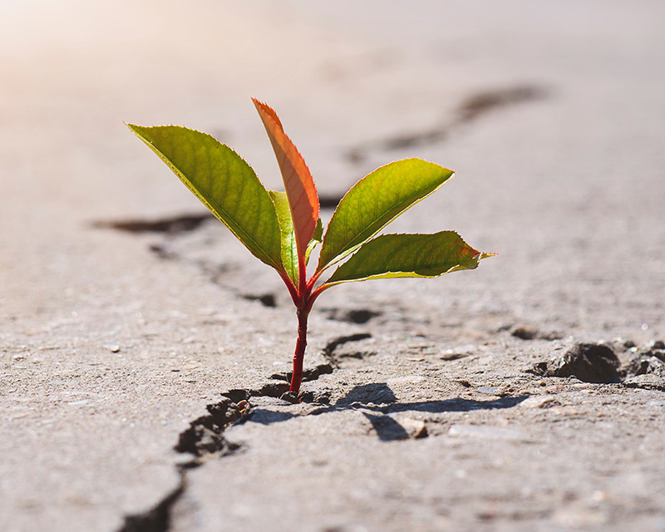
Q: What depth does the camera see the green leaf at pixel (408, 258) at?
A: ~18.3 centimetres.
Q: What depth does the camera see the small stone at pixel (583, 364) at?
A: ~21.7 centimetres.
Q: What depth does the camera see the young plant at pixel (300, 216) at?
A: ~17.8 centimetres.
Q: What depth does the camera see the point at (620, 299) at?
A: ~26.2 centimetres.
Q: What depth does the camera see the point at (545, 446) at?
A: ~17.0 centimetres.
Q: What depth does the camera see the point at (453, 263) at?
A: ~18.0 centimetres.
